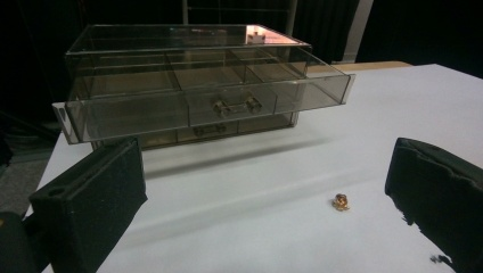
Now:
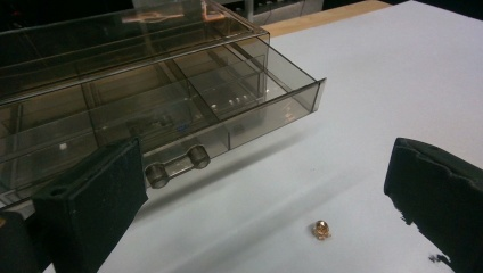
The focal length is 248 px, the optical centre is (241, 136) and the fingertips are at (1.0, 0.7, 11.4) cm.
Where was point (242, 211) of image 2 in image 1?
[272, 180]
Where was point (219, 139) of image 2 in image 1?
[267, 98]
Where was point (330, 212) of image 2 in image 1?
[349, 193]
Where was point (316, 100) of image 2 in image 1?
[344, 95]
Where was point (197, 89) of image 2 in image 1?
[250, 69]
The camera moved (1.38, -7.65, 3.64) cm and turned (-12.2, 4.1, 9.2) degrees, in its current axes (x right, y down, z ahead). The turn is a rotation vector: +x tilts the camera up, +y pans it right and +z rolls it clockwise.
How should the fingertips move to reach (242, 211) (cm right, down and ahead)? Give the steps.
In image 1: (272, 180)
Lens distortion: small
Corrected for the turn = (272, 180) rotated by (12.2, -4.1, -9.2) degrees = (256, 123)
Shift in y = 123 − 211 = -88 px
Pixels from centre = 123 − 136 = -13 px
Depth = (focal length × move down − pixels from centre × move ahead) ÷ shift = (248 × (-7.65) − (-13) × 3.64) ÷ (-88) = (-1897.2 − (-47.32)) ÷ (-88) = -1849.88 ÷ (-88) = 21.0 cm
Right of the camera = (x − centre x) × depth ÷ focal length = (242 − 241) × 21.0 ÷ 248 = 0.1 cm
Down from the camera = (y − centre y) × depth ÷ focal length = (211 − 136) × 21.0 ÷ 248 = 6.4 cm
Offset = (right, down, depth) − fingertips = (0.1, 6.4, 21.0) − (1.0, 0.7, 11.4) = (-0.9, 5.7, 9.6) cm
Would closing now pinch that exact spot? no
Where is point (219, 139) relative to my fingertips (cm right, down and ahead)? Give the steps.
In image 1: (267, 98)
Lens distortion: small
Corrected for the turn = (267, 98) rotated by (12.2, -4.1, -9.2) degrees = (239, 39)
Shift in y = 39 − 139 = -100 px
Pixels from centre = 39 − 136 = -97 px
Depth = (focal length × move down − pixels from centre × move ahead) ÷ shift = (248 × (-7.65) − (-97) × 3.64) ÷ (-100) = (-1897.2 − (-353.08)) ÷ (-100) = -1544.12 ÷ (-100) = 15.4 cm
Right of the camera = (x − centre x) × depth ÷ focal length = (219 − 241) × 15.4 ÷ 248 = -1.4 cm
Down from the camera = (y − centre y) × depth ÷ focal length = (139 − 136) × 15.4 ÷ 248 = 0.2 cm
Offset = (right, down, depth) − fingertips = (-1.4, 0.2, 15.4) − (1.0, 0.7, 11.4) = (-2.4, -0.5, 4.0) cm
Would closing now pinch that exact spot? no
